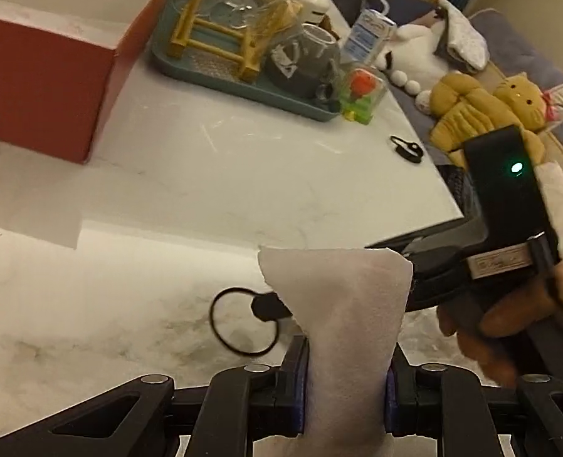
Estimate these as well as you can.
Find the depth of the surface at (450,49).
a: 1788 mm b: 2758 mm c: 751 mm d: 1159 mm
a
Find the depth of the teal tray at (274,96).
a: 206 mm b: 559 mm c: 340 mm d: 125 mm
b
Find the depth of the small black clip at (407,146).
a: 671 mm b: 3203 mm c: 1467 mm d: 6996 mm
a
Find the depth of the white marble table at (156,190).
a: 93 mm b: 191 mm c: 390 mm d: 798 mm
c
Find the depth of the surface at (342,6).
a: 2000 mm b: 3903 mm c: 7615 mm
a
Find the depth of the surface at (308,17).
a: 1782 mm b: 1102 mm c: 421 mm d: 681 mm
d
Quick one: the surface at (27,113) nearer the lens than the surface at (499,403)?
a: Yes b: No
b
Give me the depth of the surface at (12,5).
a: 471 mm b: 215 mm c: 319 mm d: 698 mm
a
